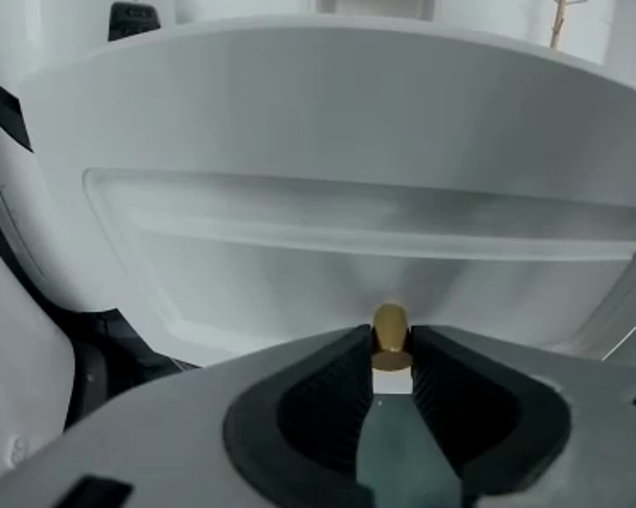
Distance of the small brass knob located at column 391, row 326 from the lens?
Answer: 0.118 m.
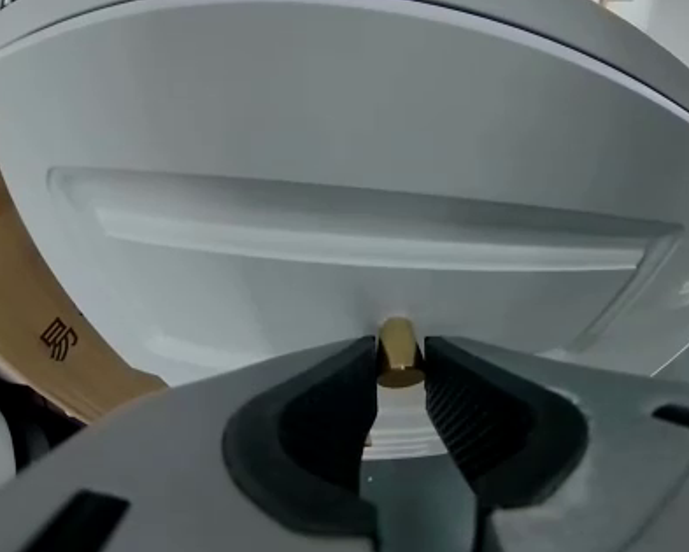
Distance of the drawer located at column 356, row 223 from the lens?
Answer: 0.101 m.
